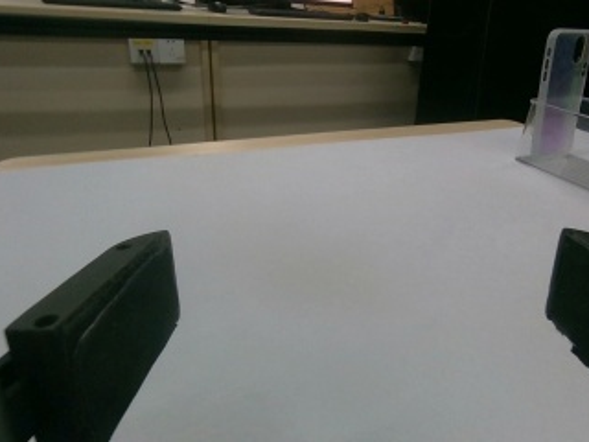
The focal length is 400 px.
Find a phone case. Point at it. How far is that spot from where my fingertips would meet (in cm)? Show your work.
Where the fingertips would meet: pixel (356, 247), depth: about 11.4 cm
Phone case: pixel (569, 41), depth: about 43.9 cm
Ahead = object depth - fingertip depth = 43.9 - 11.4 = 32.5 cm
Right of the fingertips: about 26.4 cm
Down from the fingertips: about -20.7 cm
Total distance = sqrt(ahead^2 + right^2 + down^2) = sqrt(32.5^2 + 26.4^2 + (-20.7)^2) = 46.7 cm
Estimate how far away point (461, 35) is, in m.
1.366
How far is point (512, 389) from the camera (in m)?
0.200
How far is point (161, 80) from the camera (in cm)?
136.4
